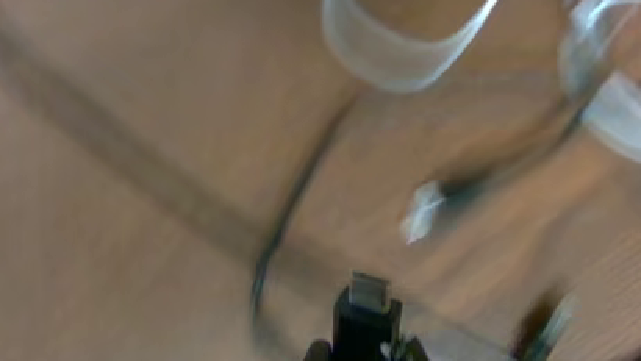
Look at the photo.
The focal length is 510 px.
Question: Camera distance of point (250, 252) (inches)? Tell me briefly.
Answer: Somewhere near 10.2 in.

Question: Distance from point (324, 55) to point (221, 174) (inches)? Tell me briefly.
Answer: My estimate is 3.2 in.

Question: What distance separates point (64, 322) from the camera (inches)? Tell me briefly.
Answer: Its depth is about 10.4 in.

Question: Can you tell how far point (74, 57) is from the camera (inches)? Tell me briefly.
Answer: Maybe 10.7 in.

